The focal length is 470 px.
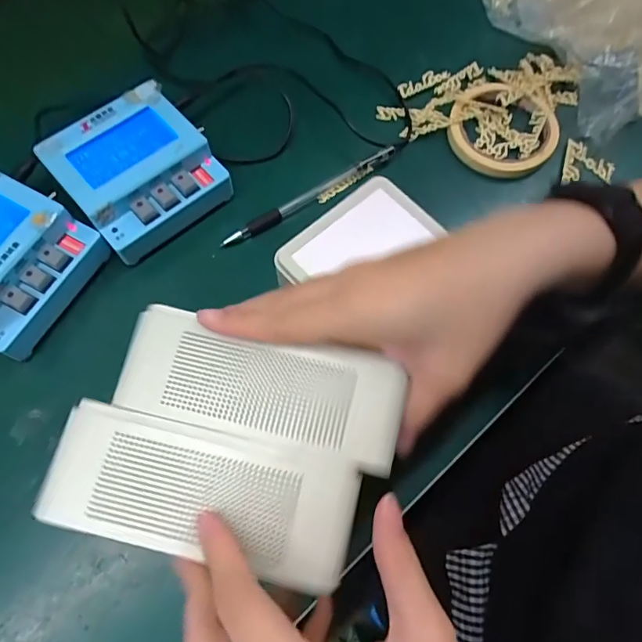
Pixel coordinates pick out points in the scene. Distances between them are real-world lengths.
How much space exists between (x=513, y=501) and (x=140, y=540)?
12.85 inches

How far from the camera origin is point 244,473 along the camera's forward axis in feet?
0.684

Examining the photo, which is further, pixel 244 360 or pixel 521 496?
pixel 521 496

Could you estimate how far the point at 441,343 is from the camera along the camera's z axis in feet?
0.699

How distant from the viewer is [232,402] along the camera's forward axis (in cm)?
22.2

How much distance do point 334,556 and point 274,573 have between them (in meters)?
0.026

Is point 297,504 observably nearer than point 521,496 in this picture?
Yes

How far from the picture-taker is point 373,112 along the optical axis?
41.1cm

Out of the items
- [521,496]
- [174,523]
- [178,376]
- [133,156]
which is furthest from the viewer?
[521,496]

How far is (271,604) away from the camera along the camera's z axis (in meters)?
0.166

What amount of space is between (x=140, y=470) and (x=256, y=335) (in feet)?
0.259

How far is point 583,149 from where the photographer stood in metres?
0.407

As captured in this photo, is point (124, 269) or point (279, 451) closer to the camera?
point (279, 451)

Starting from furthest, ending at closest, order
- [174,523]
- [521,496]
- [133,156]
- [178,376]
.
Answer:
1. [521,496]
2. [133,156]
3. [178,376]
4. [174,523]

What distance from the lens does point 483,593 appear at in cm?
38.4

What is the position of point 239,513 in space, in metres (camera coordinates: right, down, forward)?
(-0.036, 0.084, 0.203)

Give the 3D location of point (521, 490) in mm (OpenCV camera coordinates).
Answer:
(174, 147, 405)

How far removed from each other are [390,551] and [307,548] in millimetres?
35

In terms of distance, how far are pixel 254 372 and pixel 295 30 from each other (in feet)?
1.199

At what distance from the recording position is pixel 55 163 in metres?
0.330

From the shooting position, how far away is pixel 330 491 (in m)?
0.209

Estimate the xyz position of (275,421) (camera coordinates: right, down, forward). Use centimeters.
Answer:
(-2.2, 4.7, 22.0)

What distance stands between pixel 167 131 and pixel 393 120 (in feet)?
0.636
